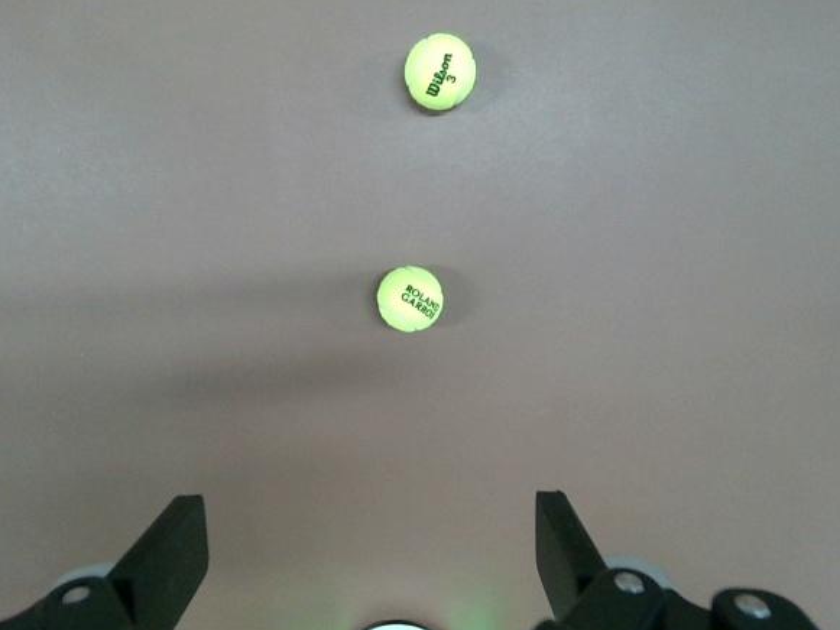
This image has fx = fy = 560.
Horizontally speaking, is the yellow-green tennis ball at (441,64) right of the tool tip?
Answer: yes
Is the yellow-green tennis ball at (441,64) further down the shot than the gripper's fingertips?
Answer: no
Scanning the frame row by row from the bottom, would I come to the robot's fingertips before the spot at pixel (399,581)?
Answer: no
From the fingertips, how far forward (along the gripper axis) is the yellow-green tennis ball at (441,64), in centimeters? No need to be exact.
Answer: about 38cm
